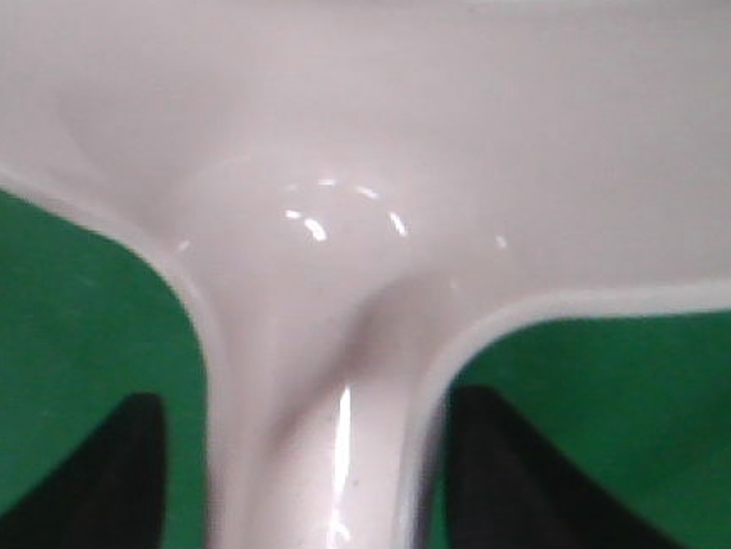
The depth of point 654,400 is 19 centimeters.
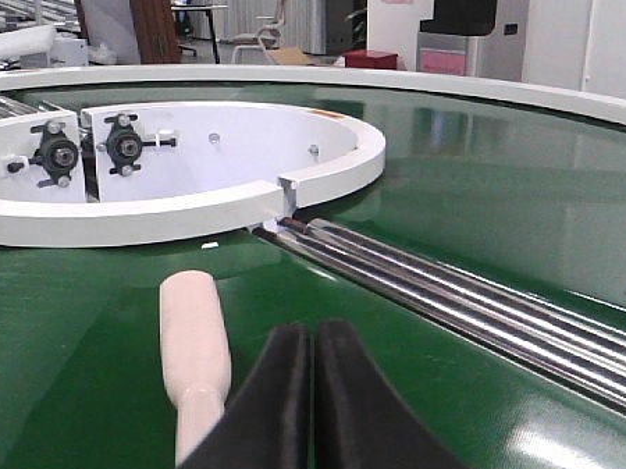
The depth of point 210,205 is 69 centimeters.
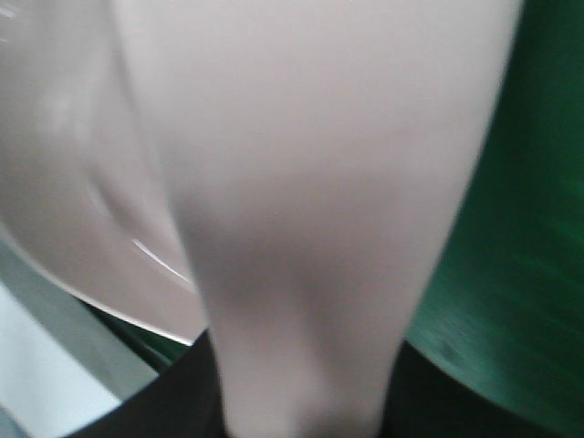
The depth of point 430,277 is 22 centimeters.
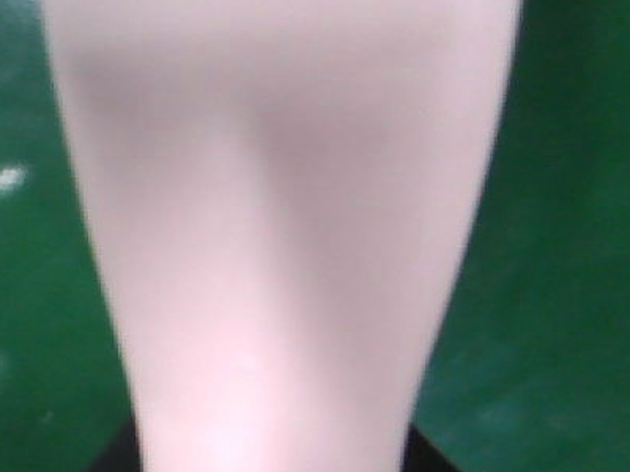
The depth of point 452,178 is 10 centimeters.
